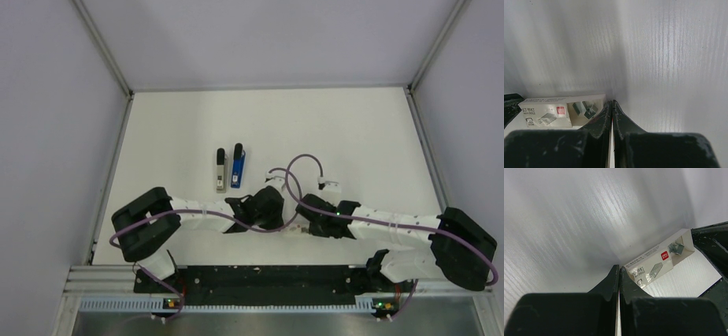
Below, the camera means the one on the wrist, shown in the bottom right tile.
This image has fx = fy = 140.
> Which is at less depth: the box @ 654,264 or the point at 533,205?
point at 533,205
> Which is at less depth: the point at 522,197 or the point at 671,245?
point at 522,197
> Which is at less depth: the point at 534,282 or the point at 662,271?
point at 534,282
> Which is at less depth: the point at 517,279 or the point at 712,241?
point at 517,279
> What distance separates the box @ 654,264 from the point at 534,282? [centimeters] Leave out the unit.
11.9
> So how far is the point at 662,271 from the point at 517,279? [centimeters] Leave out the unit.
14.3
